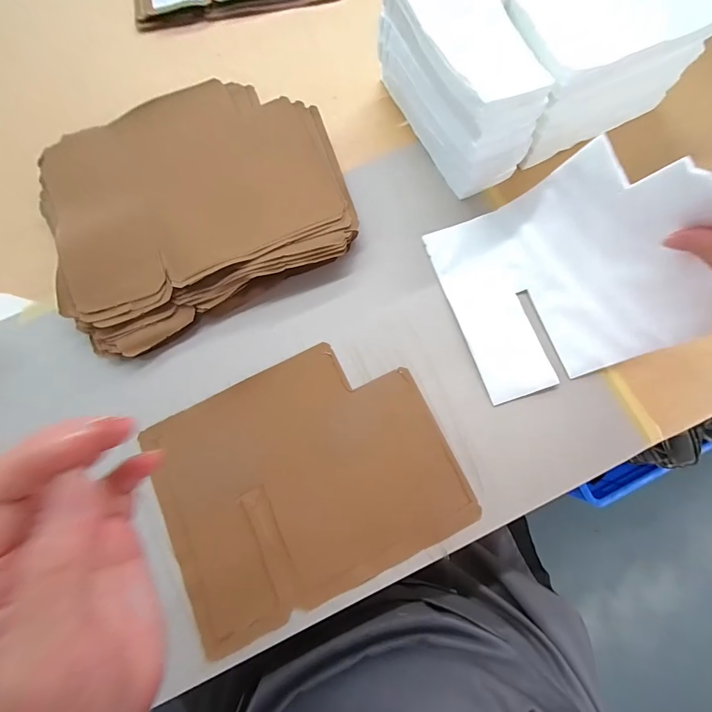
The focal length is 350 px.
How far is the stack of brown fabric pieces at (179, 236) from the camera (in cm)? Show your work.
Endpoints: (55, 290), (341, 170)
True span ~ 30.6 cm
Span in pixels = sqrt((341 - 55)**2 + (290 - 170)**2) = 310 px
Depth = focal length * true span / span in pixels = 350 * 30.6 / 310 = 34.5 cm
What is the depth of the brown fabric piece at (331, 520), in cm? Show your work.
Endpoints: (173, 550), (436, 420)
True span ~ 25.4 cm
Span in pixels = sqrt((436 - 173)**2 + (550 - 420)**2) = 293 px
Depth = focal length * true span / span in pixels = 350 * 25.4 / 293 = 30.3 cm
